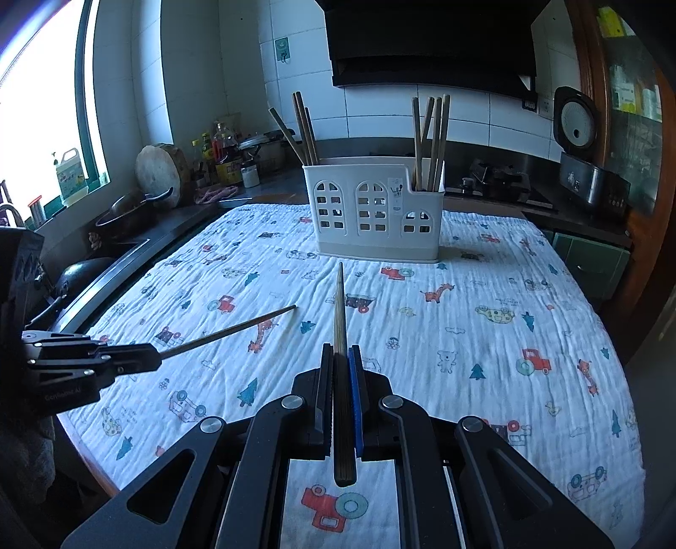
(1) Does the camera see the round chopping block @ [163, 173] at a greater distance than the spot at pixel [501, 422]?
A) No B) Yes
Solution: B
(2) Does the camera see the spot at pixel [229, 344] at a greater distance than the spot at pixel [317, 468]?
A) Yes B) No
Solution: A
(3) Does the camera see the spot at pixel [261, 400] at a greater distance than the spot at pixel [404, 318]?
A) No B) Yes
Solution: A
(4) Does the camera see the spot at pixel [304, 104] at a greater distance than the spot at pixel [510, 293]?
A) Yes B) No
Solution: A
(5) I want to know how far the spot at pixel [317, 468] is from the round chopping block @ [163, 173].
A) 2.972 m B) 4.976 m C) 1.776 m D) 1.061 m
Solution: D
